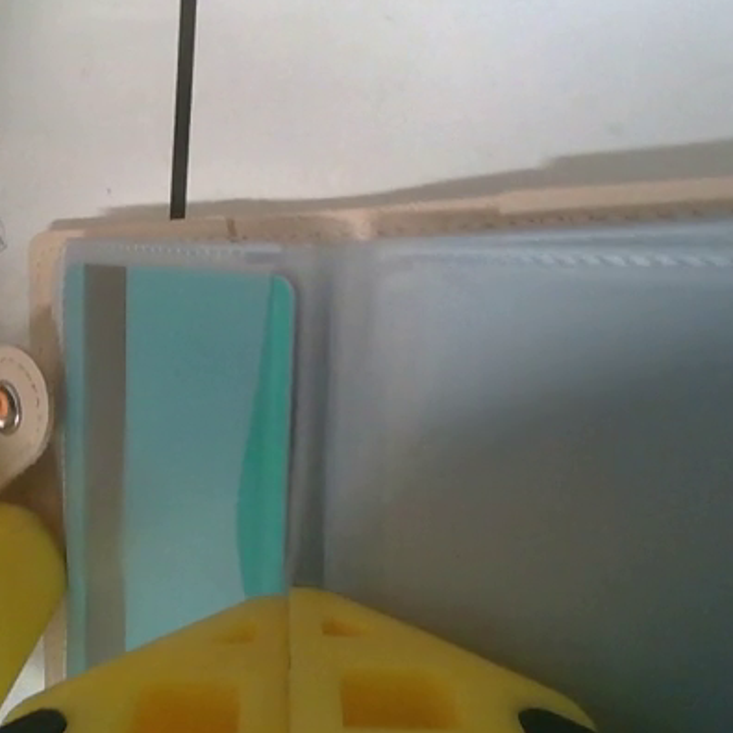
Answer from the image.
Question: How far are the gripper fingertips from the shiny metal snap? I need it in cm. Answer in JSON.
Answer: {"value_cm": 7.1}

